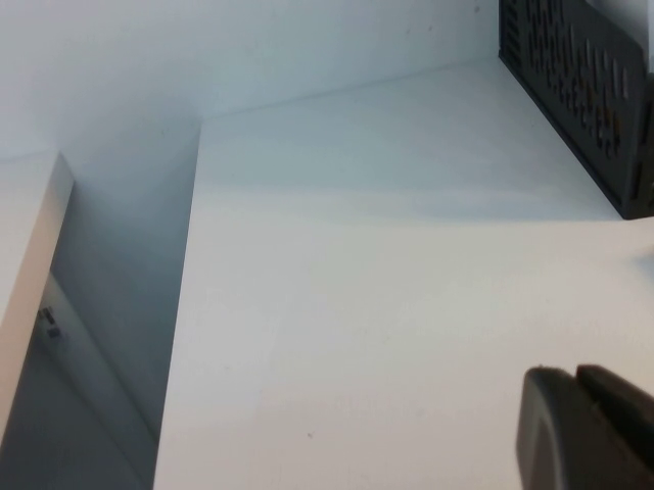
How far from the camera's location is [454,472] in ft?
0.89

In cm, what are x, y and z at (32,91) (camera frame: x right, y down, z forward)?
(-26.3, -14.7, 56.2)

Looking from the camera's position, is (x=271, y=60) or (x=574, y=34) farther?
(x=271, y=60)

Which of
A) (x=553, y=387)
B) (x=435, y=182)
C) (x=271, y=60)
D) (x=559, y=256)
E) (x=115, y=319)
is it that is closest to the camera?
(x=553, y=387)

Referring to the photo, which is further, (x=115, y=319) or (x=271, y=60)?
(x=115, y=319)

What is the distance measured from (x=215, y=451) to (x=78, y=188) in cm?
41.4

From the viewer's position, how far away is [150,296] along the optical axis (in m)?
0.72

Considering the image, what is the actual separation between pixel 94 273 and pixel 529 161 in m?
0.48

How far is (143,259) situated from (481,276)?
0.44m

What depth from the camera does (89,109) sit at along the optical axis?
0.58 m

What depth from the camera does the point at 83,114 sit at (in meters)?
0.58

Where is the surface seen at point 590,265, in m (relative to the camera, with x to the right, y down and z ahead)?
(0.151, 0.007, 0.353)

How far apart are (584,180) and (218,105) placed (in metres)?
0.34

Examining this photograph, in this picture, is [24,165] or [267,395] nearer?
[267,395]

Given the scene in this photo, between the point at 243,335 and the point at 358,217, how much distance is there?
124 millimetres

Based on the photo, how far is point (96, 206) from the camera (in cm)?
64.2

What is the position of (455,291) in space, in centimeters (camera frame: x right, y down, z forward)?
(7.6, 2.1, 35.6)

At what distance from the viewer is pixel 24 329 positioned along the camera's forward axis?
0.43 m

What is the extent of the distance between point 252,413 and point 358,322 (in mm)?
79

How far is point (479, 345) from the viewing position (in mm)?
321

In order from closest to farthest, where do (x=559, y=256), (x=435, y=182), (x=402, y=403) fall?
(x=402, y=403) → (x=559, y=256) → (x=435, y=182)

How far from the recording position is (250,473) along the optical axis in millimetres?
287

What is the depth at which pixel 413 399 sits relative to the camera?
0.30 m
